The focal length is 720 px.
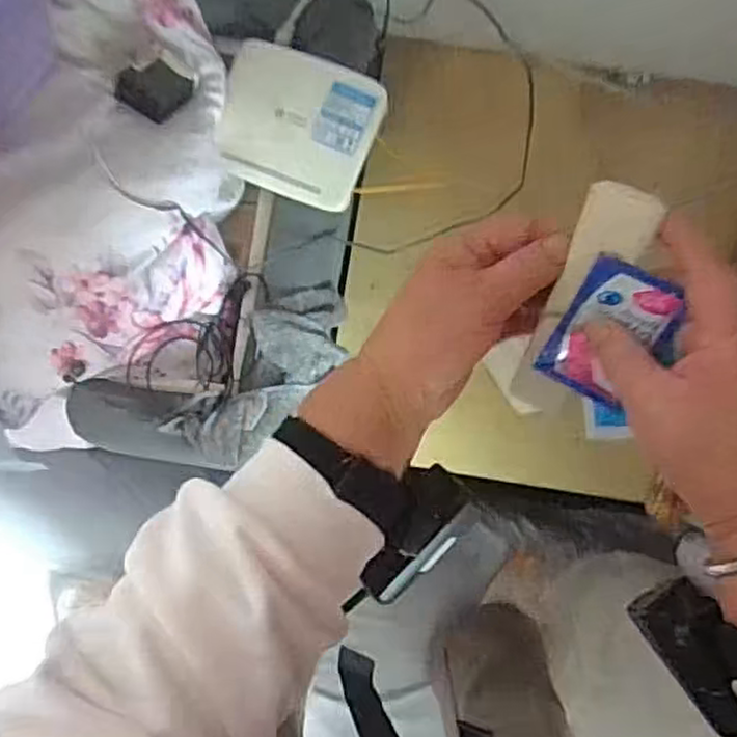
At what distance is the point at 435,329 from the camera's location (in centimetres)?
31.2

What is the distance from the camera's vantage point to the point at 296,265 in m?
0.60

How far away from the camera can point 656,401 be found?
0.991 feet

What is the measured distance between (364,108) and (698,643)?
1.440ft

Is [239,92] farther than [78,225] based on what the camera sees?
Yes

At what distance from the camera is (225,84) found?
0.59 m

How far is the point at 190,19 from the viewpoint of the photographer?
592mm

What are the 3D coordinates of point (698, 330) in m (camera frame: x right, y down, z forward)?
(0.133, -0.015, 0.291)

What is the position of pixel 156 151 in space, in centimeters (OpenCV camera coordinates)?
(-16.1, -16.5, 54.9)

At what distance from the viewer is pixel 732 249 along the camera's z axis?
713 mm

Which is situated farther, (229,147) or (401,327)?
(229,147)

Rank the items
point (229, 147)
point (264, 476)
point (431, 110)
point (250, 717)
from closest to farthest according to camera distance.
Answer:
point (250, 717)
point (264, 476)
point (229, 147)
point (431, 110)

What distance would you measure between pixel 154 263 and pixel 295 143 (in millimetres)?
148

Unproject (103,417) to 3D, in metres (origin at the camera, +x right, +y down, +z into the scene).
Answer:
(-0.240, 0.045, 0.653)

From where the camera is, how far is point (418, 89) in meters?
0.70

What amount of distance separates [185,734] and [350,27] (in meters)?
0.56

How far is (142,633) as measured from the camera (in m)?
0.26

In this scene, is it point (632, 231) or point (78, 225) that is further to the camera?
point (78, 225)

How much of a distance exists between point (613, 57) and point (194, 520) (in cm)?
60.8

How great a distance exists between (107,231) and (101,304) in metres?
0.06

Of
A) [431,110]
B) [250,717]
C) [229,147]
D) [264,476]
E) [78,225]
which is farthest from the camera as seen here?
[431,110]

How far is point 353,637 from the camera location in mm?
937

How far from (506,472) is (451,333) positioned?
0.44m
